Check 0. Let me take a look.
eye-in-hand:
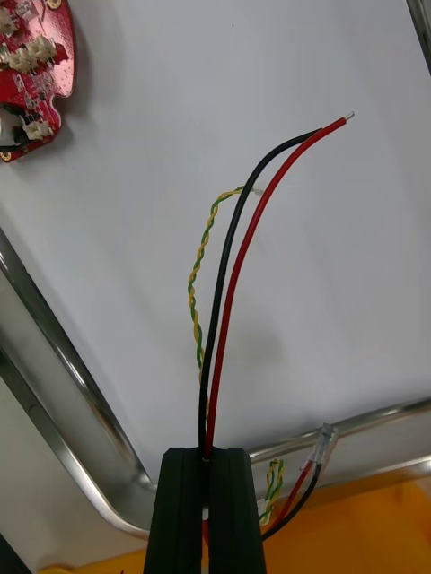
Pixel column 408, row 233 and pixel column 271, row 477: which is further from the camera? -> Pixel column 271, row 477.
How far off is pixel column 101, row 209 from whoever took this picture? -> Approximately 178 millimeters.
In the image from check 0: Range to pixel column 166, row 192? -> Approximately 172 millimeters.
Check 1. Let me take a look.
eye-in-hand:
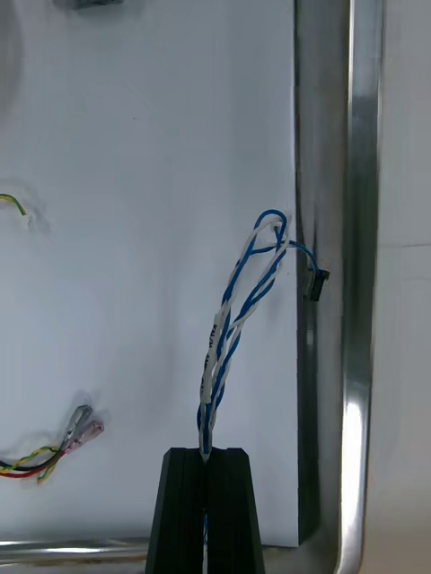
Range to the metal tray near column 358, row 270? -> Approximately 126 millimeters.
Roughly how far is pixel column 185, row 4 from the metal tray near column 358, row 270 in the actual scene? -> Approximately 119 millimeters.
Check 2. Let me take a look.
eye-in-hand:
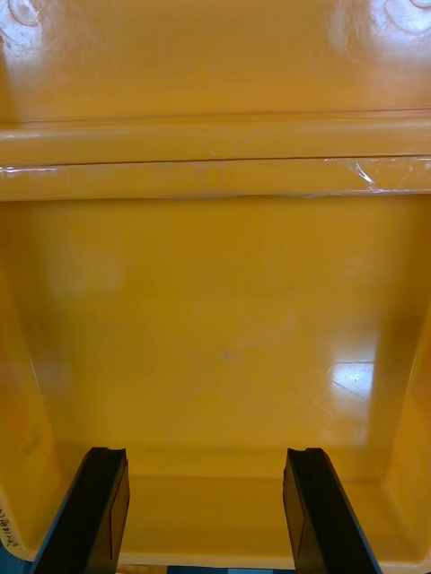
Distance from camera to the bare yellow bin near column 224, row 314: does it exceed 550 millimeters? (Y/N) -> N.
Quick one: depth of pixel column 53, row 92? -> Approximately 203 millimeters.
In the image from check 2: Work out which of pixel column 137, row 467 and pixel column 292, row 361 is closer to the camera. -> Pixel column 292, row 361.
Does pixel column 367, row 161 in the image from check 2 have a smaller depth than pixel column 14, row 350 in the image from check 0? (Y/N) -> Y.
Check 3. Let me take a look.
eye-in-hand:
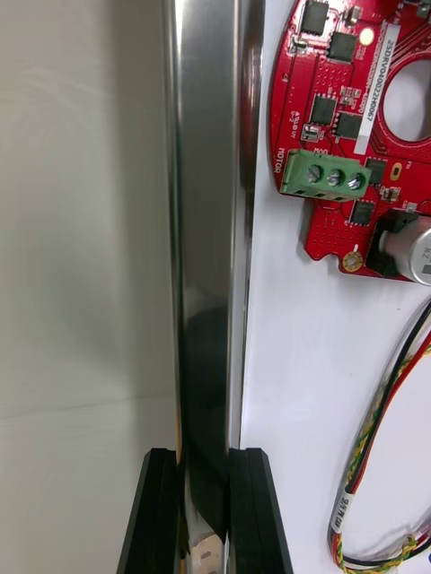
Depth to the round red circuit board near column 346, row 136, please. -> Approximately 106 millimeters.
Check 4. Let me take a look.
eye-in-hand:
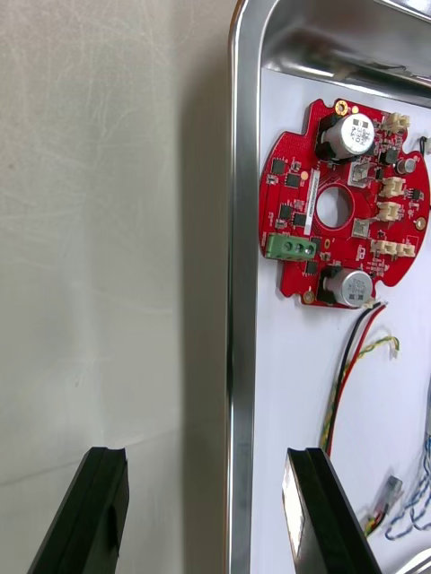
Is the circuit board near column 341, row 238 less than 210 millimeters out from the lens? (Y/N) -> Y.
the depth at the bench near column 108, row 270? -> Approximately 130 millimeters.
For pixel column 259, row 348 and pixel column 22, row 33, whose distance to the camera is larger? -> Pixel column 259, row 348.
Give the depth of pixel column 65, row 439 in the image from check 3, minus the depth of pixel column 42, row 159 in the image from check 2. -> -36 millimeters.
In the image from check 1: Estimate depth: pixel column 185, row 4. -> Approximately 133 millimeters.
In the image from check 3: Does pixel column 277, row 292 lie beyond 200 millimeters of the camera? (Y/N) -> N.
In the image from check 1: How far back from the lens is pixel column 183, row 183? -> Approximately 147 millimeters.
